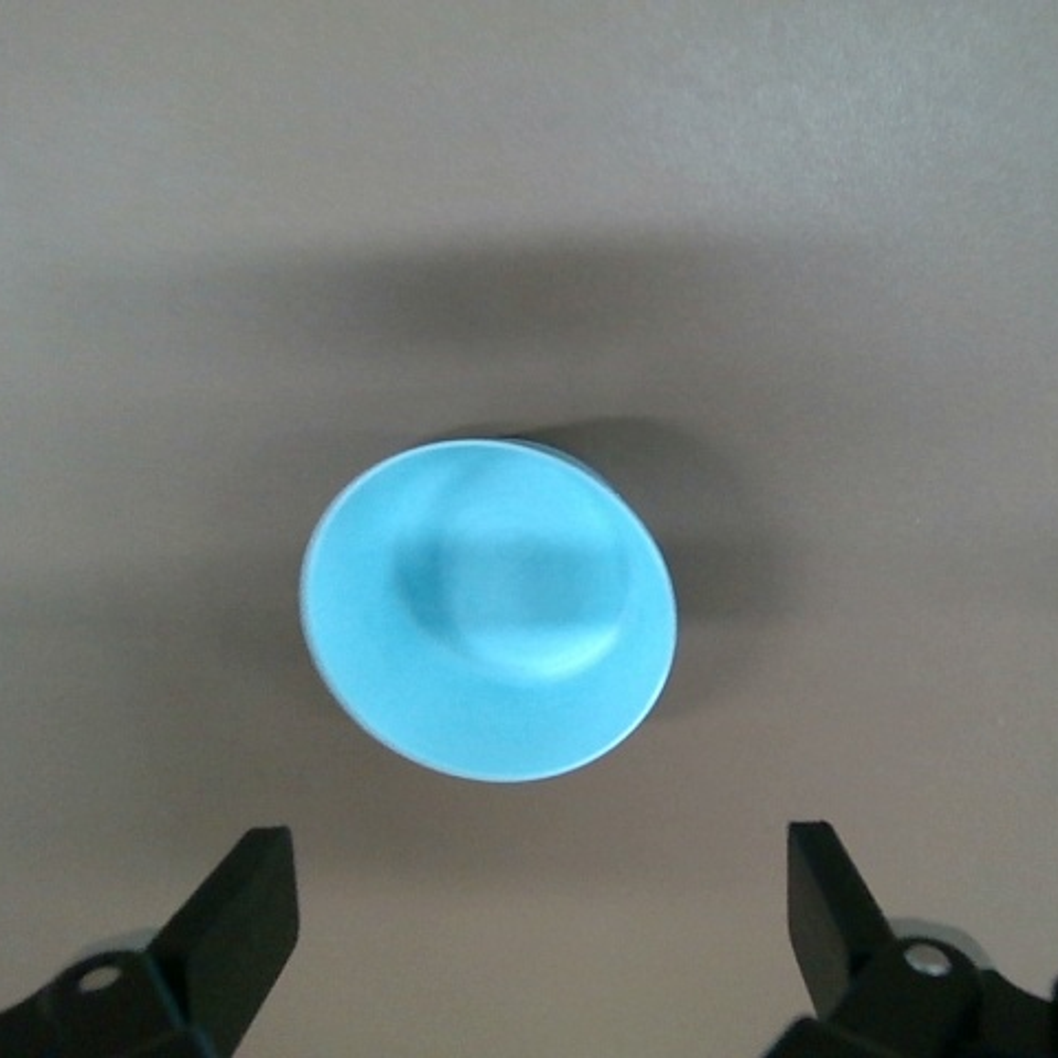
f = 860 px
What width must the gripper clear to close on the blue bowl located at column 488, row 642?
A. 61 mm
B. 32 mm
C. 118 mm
C
